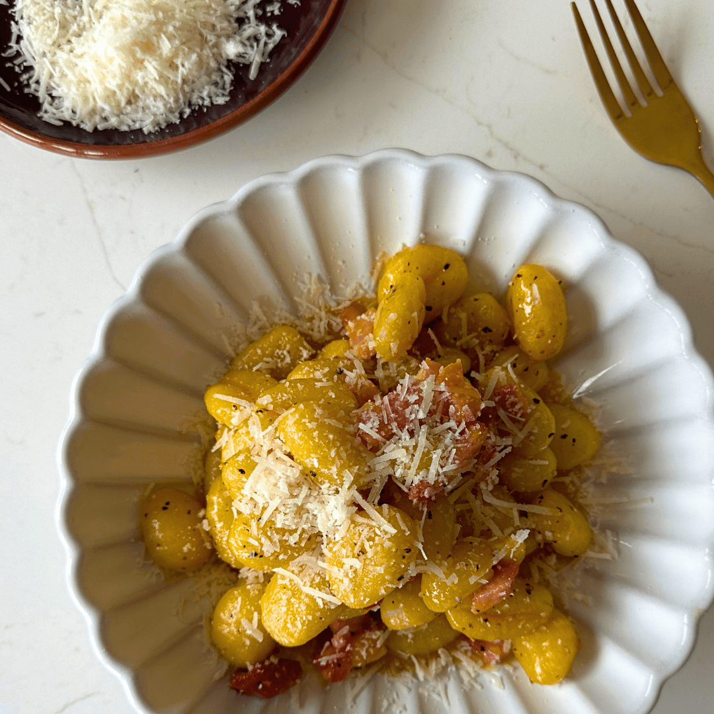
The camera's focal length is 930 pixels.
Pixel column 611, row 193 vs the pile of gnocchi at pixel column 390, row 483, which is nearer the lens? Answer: The pile of gnocchi at pixel column 390, row 483 is nearer.
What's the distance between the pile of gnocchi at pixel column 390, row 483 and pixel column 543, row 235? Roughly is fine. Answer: Straight line: 96 mm.
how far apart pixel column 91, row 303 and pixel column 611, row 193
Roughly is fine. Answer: About 192 mm apart.
